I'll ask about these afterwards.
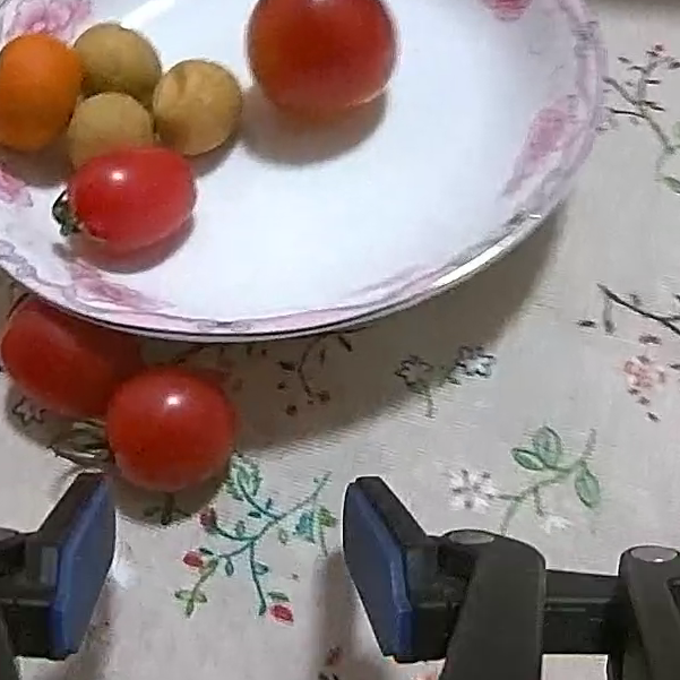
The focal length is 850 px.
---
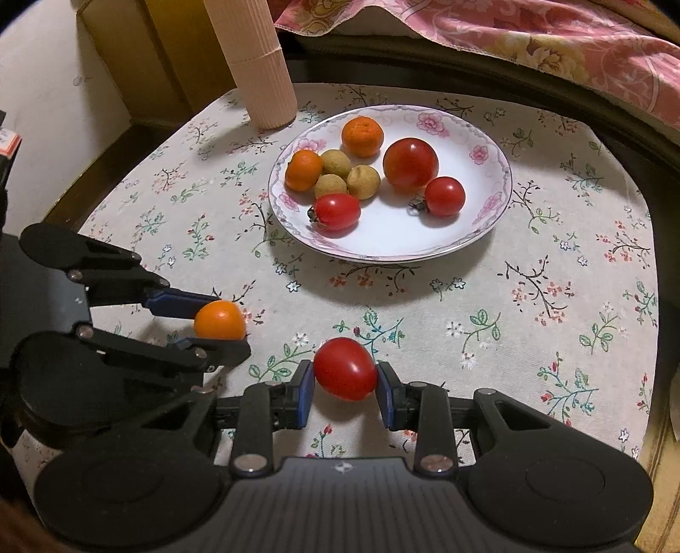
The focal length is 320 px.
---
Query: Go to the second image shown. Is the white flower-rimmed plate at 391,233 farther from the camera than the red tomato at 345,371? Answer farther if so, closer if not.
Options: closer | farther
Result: farther
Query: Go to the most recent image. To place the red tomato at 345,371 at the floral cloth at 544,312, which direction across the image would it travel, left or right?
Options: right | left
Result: right
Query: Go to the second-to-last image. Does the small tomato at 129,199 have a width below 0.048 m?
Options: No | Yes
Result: Yes
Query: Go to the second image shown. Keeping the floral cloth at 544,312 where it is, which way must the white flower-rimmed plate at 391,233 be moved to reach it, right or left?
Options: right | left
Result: right
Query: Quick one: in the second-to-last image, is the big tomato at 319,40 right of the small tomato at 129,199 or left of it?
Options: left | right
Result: right
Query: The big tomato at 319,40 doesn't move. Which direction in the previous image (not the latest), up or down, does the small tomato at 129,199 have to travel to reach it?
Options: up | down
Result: up
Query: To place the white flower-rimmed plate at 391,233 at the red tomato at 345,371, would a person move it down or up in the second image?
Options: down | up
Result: down
